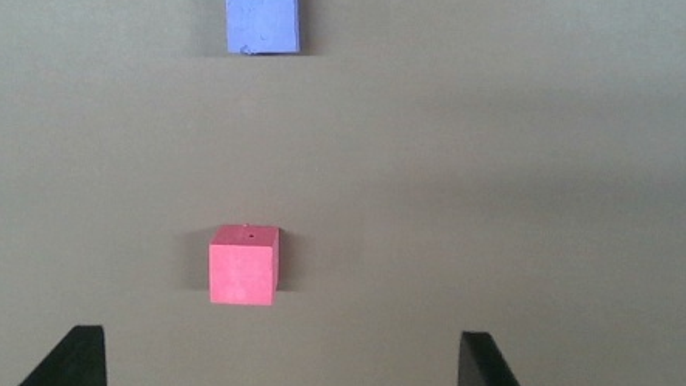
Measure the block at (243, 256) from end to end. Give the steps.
Real span ≈ 7.8 cm
Endpoints: (242, 304), (245, 225)
Apparent span = √((245 − 242)² + (304 − 225)²) = 79 px
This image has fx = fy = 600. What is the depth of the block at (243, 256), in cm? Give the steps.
Distance from the camera = focal length × real span / apparent span = 600 × 7.8 / 79 = 59.2 cm
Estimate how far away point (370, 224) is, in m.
0.616
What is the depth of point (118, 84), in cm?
59.9
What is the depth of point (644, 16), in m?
0.578
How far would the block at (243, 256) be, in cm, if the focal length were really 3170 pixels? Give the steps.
Distance from the camera = focal length × real span / apparent span = 3170 × 7.8 / 79 = 313.0 cm
